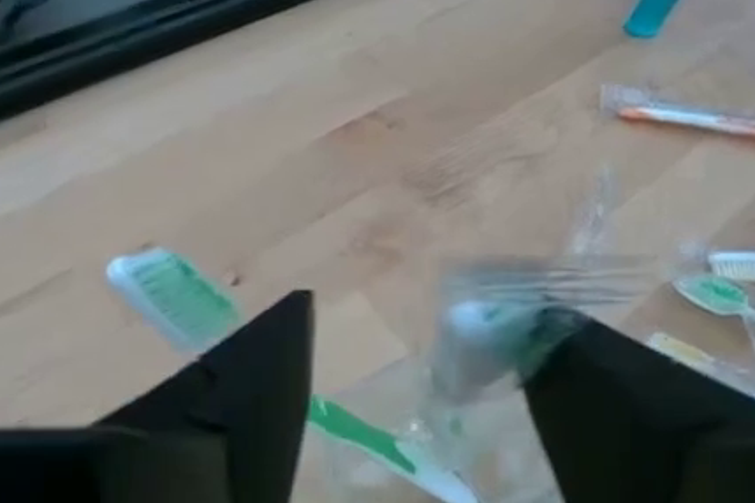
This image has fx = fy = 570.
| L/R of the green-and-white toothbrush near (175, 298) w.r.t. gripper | left |
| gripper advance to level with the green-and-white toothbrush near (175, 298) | 0.02 m |
